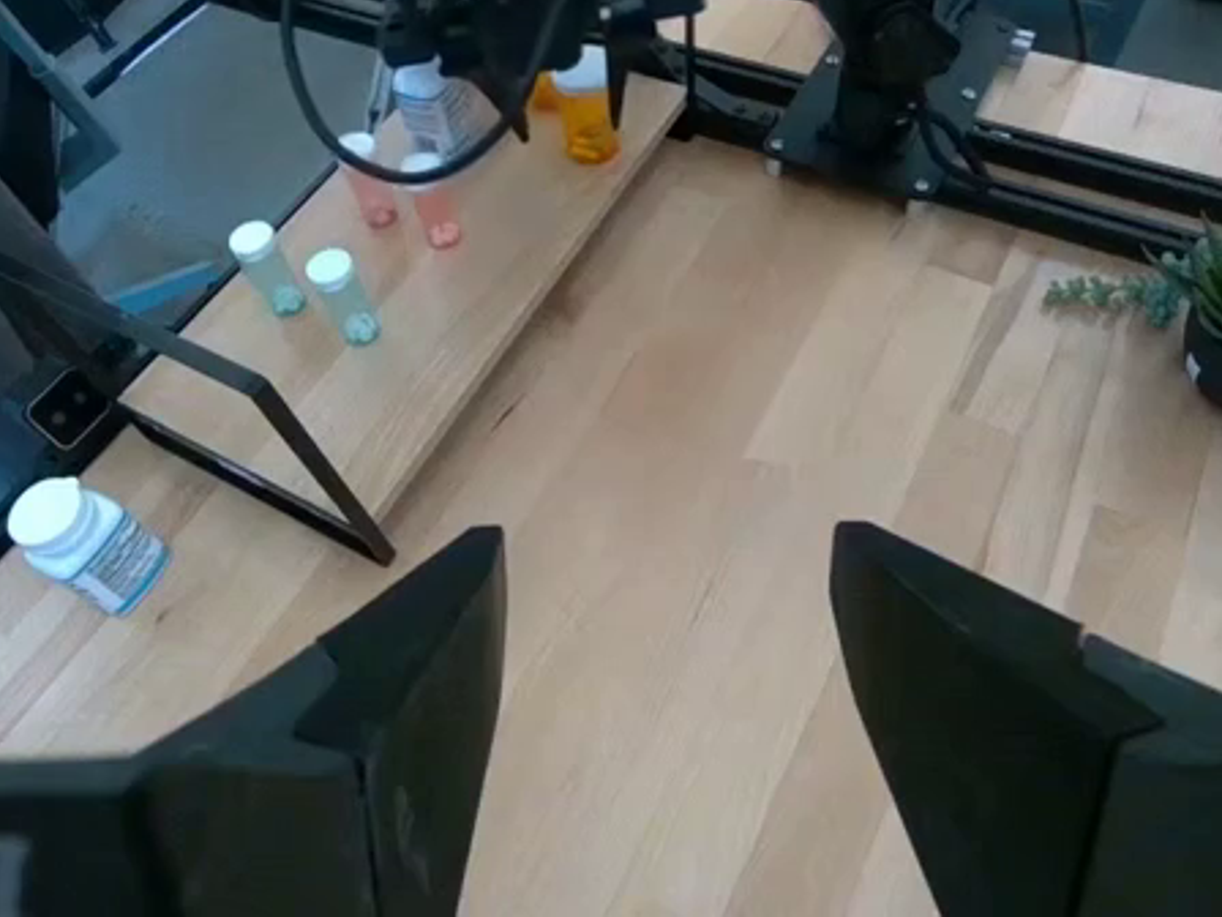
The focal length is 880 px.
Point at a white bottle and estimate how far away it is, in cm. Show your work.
Location: (94, 549)
Endpoints: (16, 500), (155, 582)
Size in pixels = √((155 − 16)² + (582 − 500)²) = 161 px
Actual size ≈ 8.9 cm
Depth = focal length × actual size ÷ size in pixels = 880 × 8.9 ÷ 161 = 48.6 cm
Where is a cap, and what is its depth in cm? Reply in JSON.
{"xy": [331, 266], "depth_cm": 50.0}
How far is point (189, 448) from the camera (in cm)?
53.3
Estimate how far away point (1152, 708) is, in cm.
6.2
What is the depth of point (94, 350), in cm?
56.3
